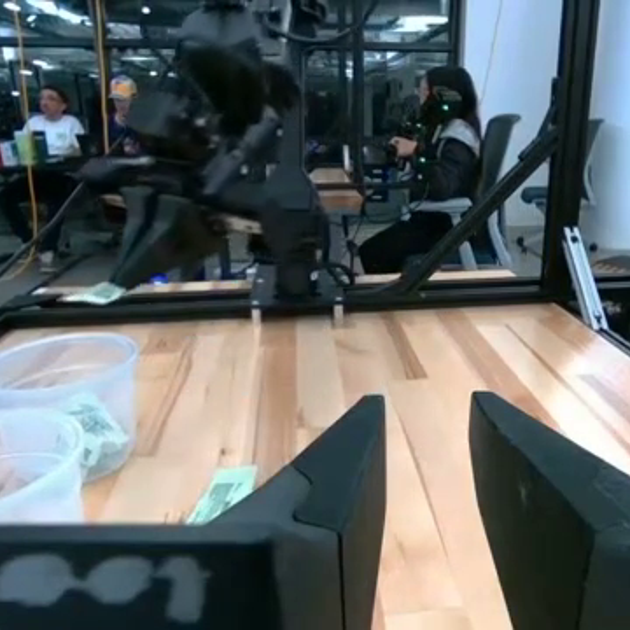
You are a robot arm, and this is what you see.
the small crinkly green-and-white packet at [104, 434] lateral position vs fingertips (cm) = left 21.0
EE vertical move in image to aim at the small crinkly green-and-white packet at [104, 434] = down
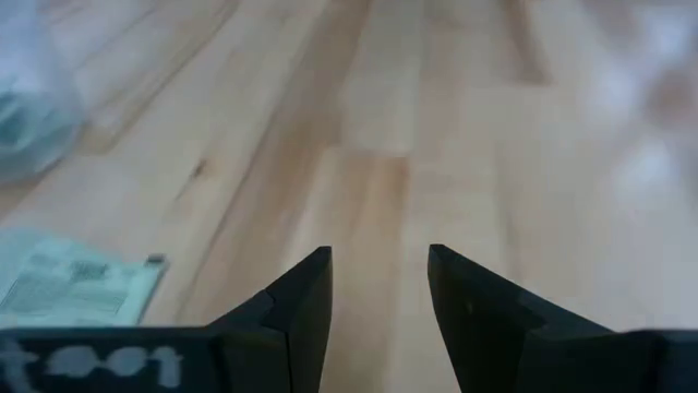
the small crinkly green-and-white packet lateral position vs fingertips (cm) = left 12.3
EE vertical move in image to aim at the small crinkly green-and-white packet = down
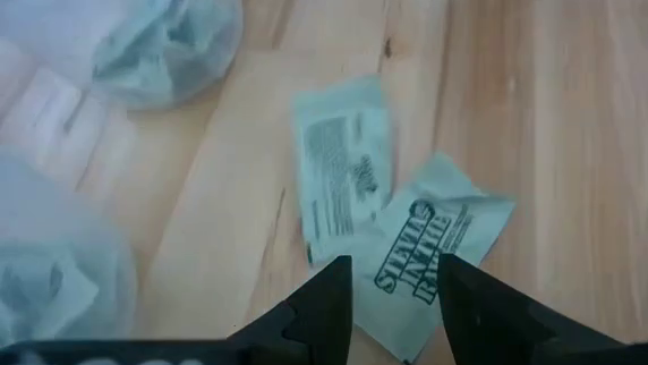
the small crinkly green-and-white packet at [341, 113] lateral position vs fingertips (cm) = left 1.9
EE vertical move in image to aim at the small crinkly green-and-white packet at [341, 113] = up
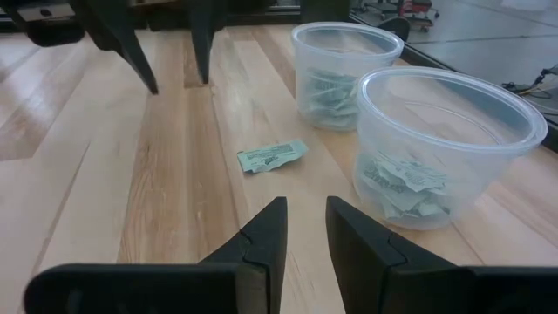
the small crinkly green-and-white packet at [262, 160] lateral position vs fingertips (cm) = left 2.6
